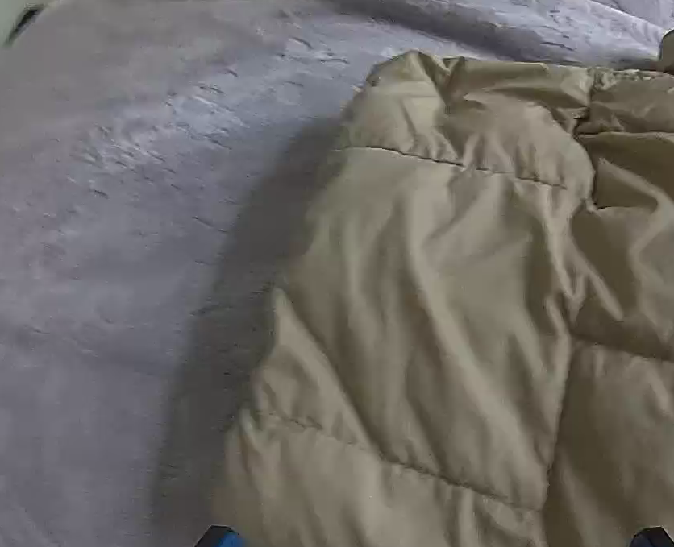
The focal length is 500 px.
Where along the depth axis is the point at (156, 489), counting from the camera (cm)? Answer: About 20 cm.
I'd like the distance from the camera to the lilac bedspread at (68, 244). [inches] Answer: About 12 in.
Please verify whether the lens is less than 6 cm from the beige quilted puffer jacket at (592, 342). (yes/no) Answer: No.
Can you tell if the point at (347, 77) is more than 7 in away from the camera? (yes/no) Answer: Yes.
